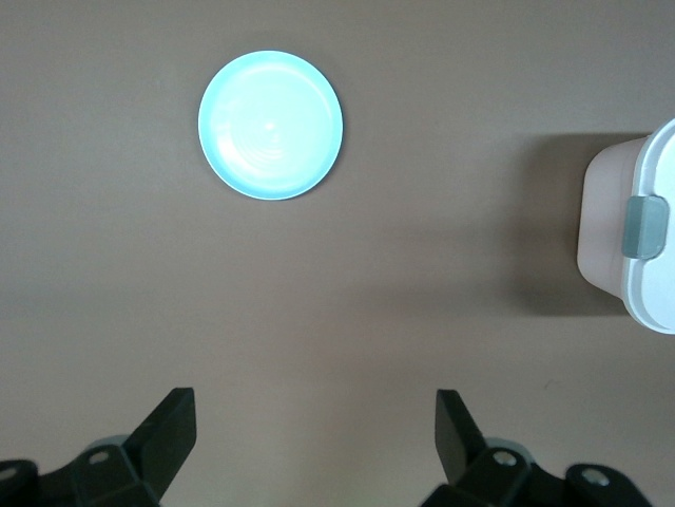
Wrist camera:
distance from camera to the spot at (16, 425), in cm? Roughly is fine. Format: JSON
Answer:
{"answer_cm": 60}
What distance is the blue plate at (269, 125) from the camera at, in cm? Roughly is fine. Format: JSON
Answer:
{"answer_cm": 53}
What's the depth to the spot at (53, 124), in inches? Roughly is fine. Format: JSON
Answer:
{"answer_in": 21}
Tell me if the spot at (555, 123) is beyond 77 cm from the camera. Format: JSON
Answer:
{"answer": false}
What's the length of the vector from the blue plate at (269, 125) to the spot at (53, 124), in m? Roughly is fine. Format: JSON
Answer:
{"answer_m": 0.29}
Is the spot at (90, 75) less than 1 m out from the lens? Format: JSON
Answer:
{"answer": true}
